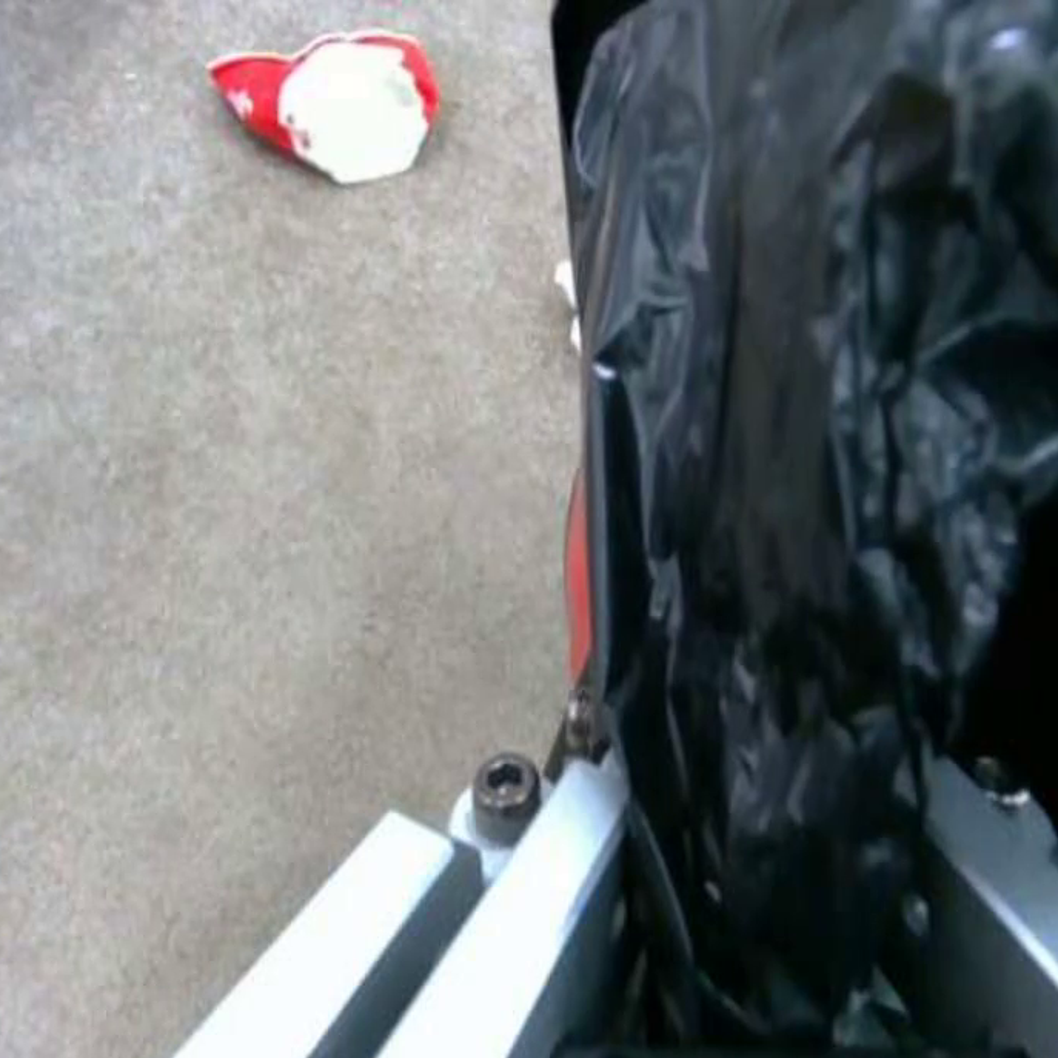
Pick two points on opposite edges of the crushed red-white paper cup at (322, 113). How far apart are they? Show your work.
Real size: about 14.3 cm
Edges: (246, 130), (438, 89)
Apparent size = sqrt((438 - 246)^2 + (130 - 89)^2) = 196 px
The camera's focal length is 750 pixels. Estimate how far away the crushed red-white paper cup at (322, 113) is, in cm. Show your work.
Distance = focal length * real size / apparent size = 750 * 14.3 / 196 = 54.7 cm
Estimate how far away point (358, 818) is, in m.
0.399
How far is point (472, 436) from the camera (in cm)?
51.5
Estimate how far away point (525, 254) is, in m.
0.596
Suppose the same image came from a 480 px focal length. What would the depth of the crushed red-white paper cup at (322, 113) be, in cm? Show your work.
Distance = focal length * real size / apparent size = 480 * 14.3 / 196 = 35.0 cm
